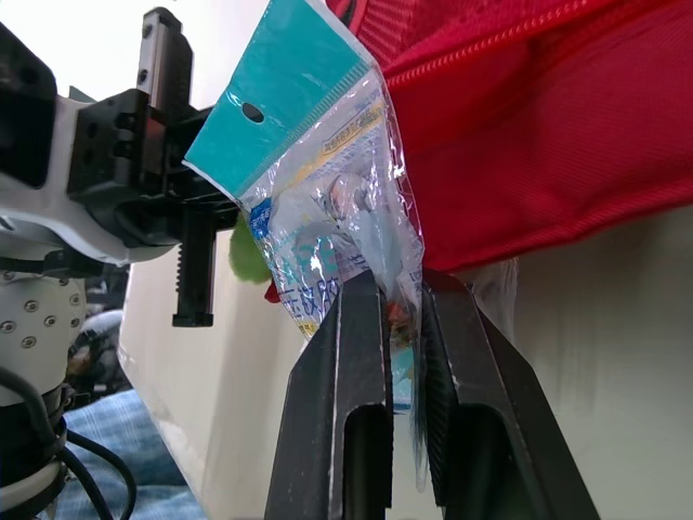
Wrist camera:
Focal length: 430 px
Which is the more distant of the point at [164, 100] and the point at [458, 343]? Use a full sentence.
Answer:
Of the point at [164, 100] and the point at [458, 343], the more distant from the viewpoint is the point at [164, 100].
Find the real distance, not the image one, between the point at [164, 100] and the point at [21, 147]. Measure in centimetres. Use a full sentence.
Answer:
distance from the point at [164, 100] to the point at [21, 147] is roughly 5.2 cm
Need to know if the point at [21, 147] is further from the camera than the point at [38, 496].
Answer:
No
